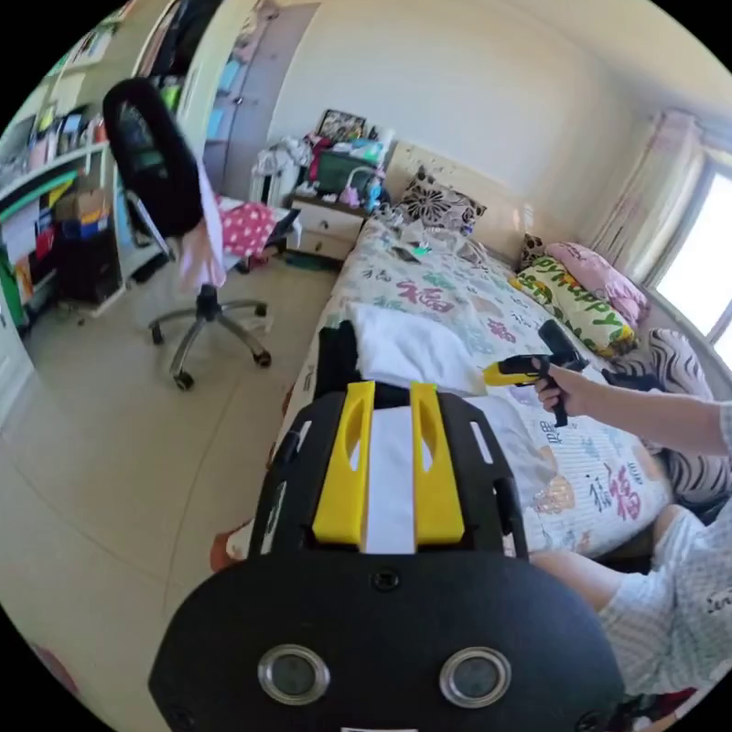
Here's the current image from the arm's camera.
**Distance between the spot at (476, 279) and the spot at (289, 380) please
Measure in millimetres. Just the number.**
1404

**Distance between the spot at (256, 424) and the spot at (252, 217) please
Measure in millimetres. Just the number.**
833

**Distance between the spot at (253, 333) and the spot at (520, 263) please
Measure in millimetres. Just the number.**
2920

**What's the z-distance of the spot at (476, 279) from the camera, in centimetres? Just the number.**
166.9

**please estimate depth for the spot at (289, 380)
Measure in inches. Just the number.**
50.6

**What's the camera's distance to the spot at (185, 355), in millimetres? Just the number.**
1067

